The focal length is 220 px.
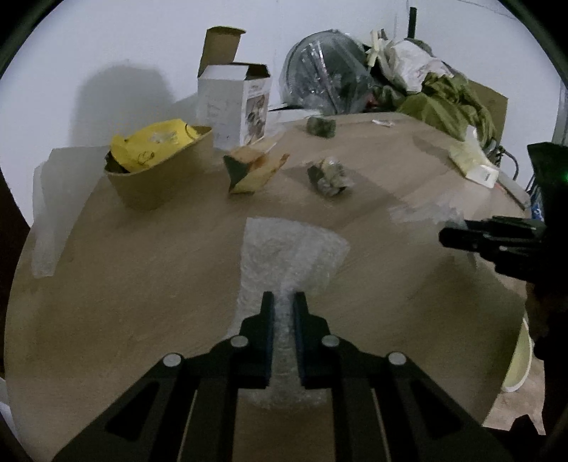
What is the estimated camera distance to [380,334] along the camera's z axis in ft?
0.459

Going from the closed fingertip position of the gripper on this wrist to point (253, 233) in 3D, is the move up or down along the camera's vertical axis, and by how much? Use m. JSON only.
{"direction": "up", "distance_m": 0.040}

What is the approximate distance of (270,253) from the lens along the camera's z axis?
0.531 feet

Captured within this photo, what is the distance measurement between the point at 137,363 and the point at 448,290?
27.8 centimetres

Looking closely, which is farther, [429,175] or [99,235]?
[429,175]

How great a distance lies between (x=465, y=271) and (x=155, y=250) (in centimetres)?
33.3

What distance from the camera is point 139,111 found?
1.441 feet

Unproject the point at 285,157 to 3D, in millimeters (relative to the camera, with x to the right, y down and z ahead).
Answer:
(5, -92, 231)

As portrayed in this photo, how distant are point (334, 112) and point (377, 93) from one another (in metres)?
0.298

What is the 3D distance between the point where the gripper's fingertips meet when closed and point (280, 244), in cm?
4.8

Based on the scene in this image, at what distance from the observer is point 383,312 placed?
0.152 metres

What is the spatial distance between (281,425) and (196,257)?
0.508 ft

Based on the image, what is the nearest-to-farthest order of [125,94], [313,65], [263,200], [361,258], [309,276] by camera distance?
[309,276] < [361,258] < [263,200] < [125,94] < [313,65]

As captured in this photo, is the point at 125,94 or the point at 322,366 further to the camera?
the point at 125,94

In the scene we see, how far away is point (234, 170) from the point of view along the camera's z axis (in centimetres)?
22.3

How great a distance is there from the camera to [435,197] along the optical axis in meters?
0.268

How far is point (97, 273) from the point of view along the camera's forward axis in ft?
0.551

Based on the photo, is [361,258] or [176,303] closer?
[176,303]

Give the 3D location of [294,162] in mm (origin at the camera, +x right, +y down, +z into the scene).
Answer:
(19, -116, 311)

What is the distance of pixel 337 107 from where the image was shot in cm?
67.4

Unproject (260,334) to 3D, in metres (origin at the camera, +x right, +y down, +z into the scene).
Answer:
(-0.009, 0.038, 0.083)

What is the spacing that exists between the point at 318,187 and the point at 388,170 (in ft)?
0.486

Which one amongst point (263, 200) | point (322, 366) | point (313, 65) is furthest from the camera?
point (313, 65)

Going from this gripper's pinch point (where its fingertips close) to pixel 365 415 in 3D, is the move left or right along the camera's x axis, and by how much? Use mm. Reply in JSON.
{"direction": "right", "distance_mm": 23}

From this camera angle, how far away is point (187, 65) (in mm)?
427

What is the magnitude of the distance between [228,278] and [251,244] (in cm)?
3.5

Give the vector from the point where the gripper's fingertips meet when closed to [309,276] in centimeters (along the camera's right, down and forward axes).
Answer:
(2.0, -1.0, 2.1)
